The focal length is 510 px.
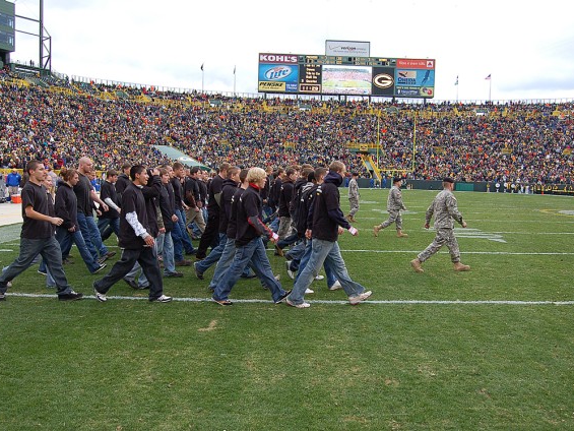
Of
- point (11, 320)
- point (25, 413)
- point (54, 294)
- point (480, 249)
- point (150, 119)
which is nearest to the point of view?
point (25, 413)

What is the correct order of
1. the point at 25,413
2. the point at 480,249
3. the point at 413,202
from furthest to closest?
the point at 413,202
the point at 480,249
the point at 25,413

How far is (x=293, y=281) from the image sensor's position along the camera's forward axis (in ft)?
28.0

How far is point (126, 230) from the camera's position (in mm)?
6626

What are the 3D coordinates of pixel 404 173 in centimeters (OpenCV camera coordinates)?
(1235, -442, 5302)

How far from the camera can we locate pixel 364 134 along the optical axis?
58917 mm

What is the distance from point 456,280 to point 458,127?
2183 inches

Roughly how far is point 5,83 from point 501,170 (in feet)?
149

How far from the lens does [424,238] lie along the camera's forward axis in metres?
13.5

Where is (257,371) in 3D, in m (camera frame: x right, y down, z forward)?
(-0.26, 1.40, 4.57)

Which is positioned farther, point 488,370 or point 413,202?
point 413,202

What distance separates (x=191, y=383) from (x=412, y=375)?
6.36 feet

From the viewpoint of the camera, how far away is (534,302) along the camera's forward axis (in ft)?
22.9

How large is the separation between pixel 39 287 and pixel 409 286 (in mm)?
5670

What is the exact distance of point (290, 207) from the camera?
32.8 feet

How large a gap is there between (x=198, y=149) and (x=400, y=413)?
47.5 m

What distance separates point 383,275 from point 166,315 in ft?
12.9

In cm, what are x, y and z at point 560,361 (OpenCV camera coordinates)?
(264, 141, 486)

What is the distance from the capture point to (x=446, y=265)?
9.68m

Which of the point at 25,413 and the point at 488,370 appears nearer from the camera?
the point at 25,413

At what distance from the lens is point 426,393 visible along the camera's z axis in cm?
415

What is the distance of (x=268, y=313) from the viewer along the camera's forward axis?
6427 mm

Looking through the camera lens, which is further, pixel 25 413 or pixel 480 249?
pixel 480 249
